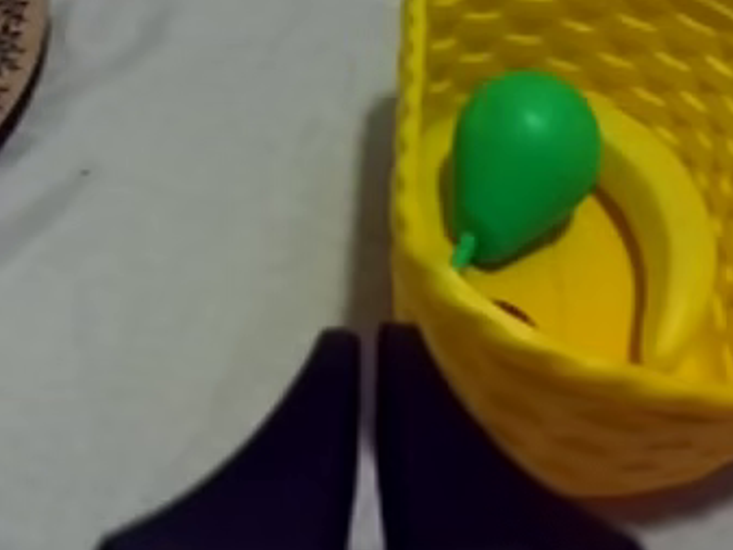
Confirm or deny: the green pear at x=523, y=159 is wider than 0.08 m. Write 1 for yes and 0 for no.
0
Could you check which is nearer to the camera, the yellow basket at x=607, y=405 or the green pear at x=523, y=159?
The yellow basket
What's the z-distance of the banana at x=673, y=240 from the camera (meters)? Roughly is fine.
0.34 m
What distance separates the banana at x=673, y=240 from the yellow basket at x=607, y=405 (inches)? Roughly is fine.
6 in
